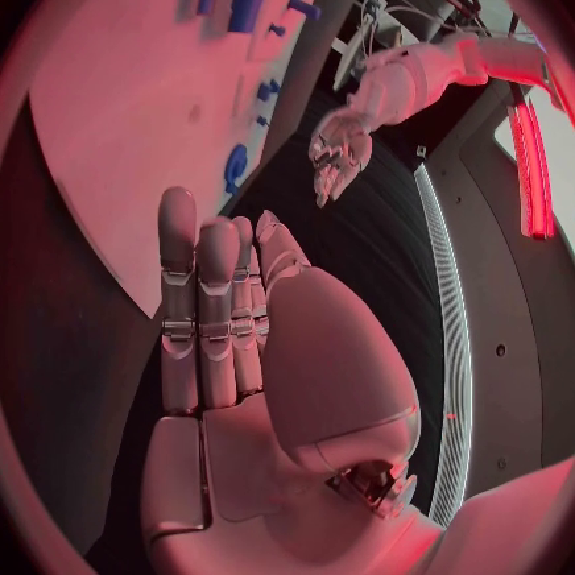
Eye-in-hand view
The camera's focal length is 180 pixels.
depth at the point at (387, 199) - 148.1 centimeters
depth at the point at (354, 199) - 120.5 centimeters
depth at the point at (429, 222) - 192.0 centimeters
depth at the point at (197, 176) - 19.8 centimeters
depth at the point at (350, 199) - 118.3 centimeters
depth at the point at (157, 177) - 12.5 centimeters
the point at (151, 198) distance from lens - 13.0 centimeters
the point at (387, 199) to the point at (151, 198) straight line - 184.7 centimeters
